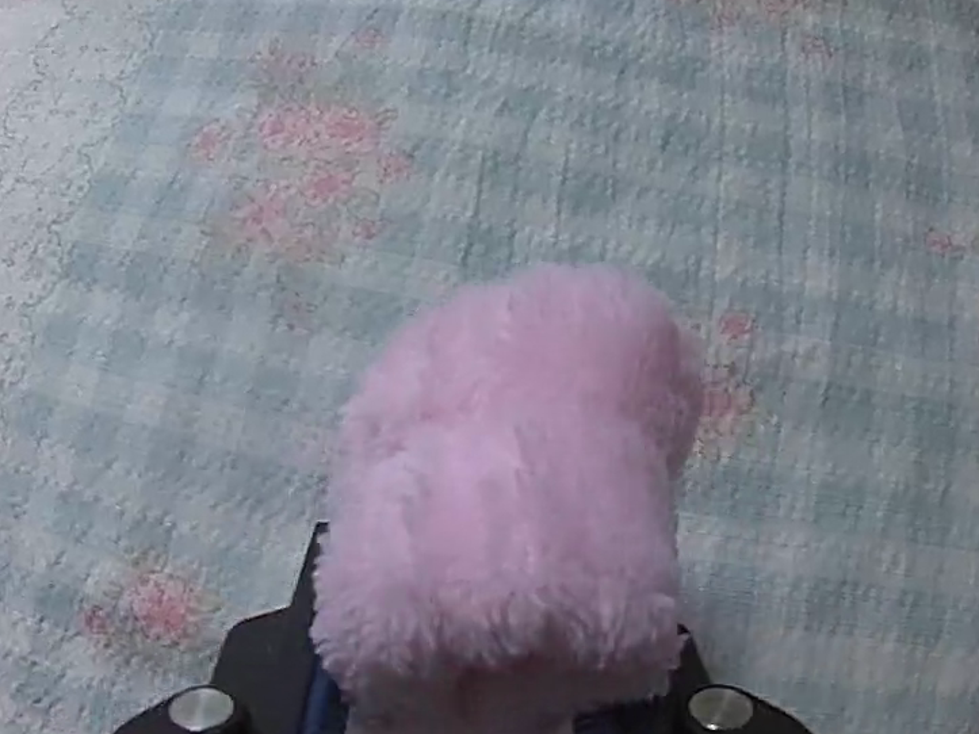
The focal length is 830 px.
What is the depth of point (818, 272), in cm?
15.4
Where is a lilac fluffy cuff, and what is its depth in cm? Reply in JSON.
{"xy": [498, 580], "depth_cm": 8.2}
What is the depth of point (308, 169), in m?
0.175
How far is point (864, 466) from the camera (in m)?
0.139
